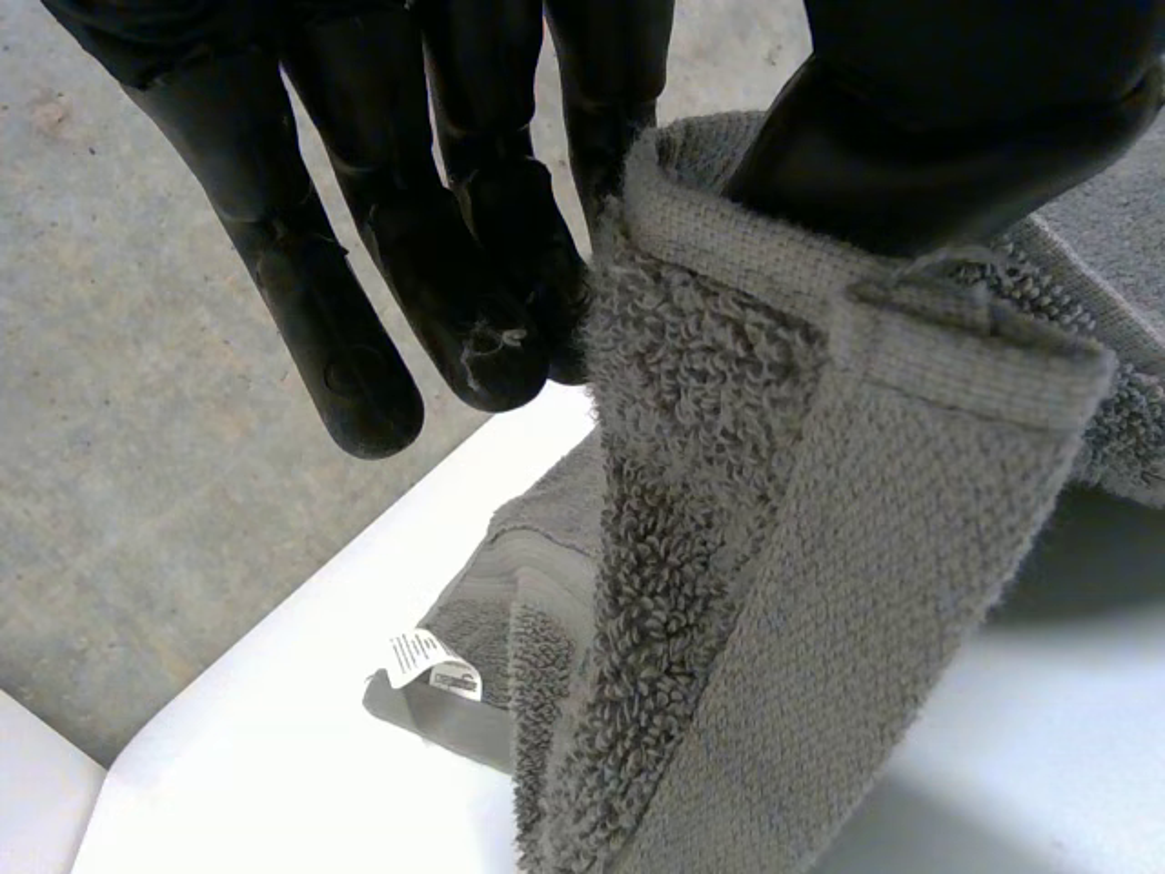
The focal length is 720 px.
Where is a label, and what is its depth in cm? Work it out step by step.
Position in the image: (425, 665)
Edges: (388, 656), (476, 668)
Size in the image = sqrt((476 - 388)^2 + (668 - 656)^2) = 89 px
Physical size: about 3.6 cm
Depth = focal length * physical size / size in the image = 720 * 3.6 / 89 = 29.1 cm
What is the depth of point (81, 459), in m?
0.57
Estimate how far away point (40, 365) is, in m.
0.55
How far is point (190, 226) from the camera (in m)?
0.59
